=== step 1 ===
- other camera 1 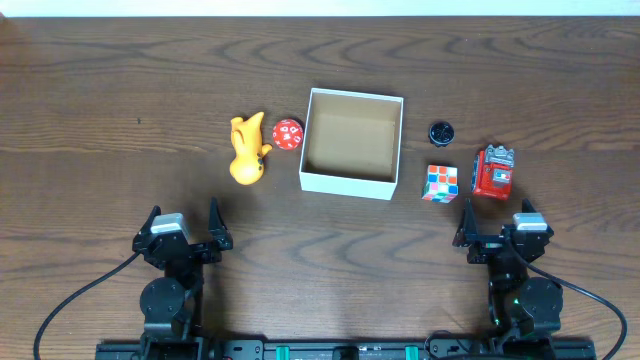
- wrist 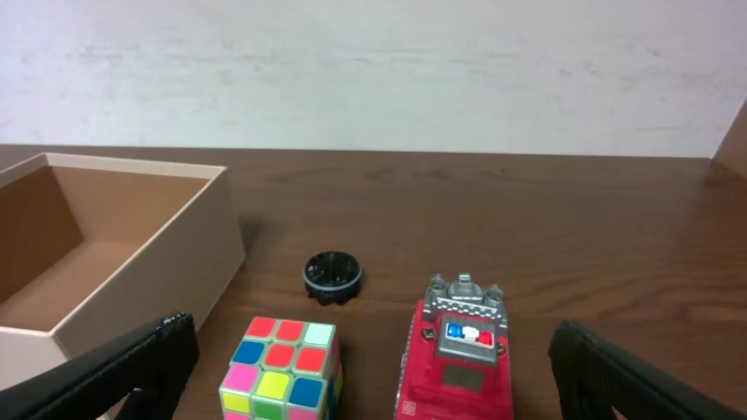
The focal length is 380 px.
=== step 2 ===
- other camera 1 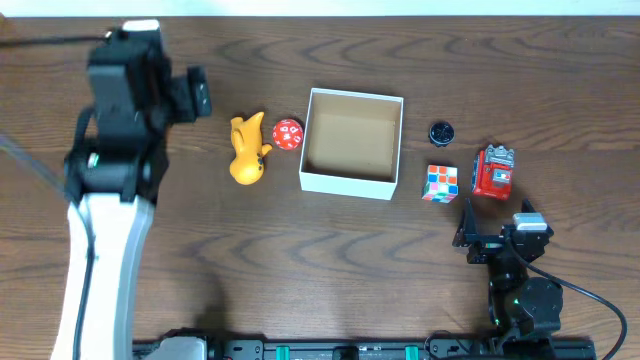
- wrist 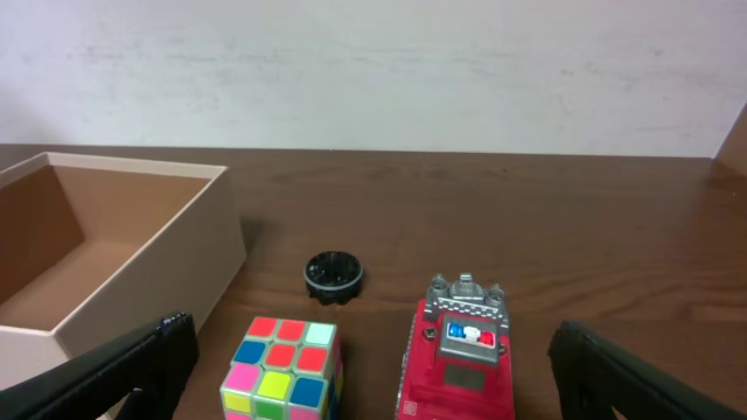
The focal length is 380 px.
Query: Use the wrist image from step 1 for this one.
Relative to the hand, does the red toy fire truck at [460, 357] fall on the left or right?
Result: right
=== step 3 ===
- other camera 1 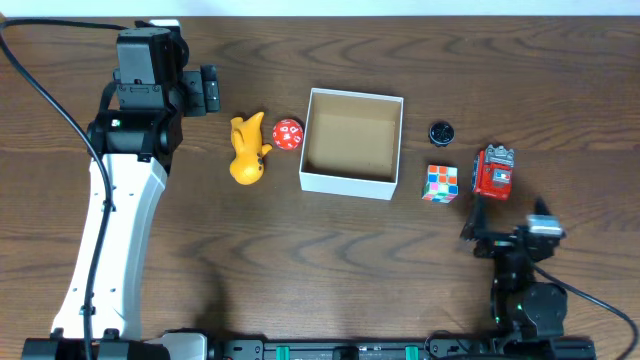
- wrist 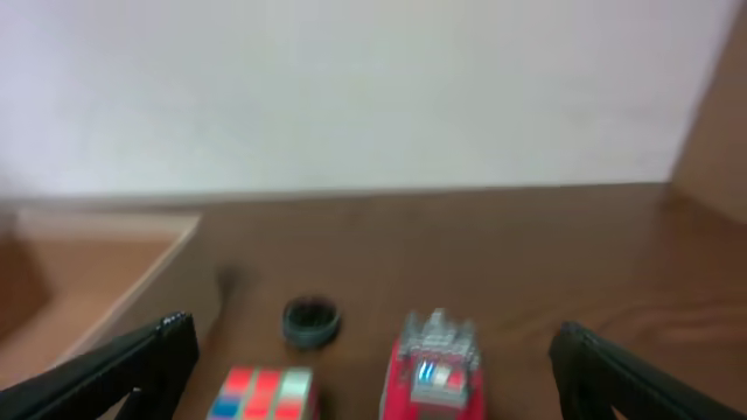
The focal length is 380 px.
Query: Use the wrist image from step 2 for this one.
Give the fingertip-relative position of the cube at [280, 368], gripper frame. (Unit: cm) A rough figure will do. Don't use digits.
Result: five centimetres left, ten centimetres down, eight centimetres forward
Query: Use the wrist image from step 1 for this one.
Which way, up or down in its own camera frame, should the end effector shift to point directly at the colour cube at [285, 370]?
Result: down
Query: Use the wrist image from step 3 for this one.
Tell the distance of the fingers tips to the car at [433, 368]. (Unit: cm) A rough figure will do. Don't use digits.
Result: fourteen centimetres
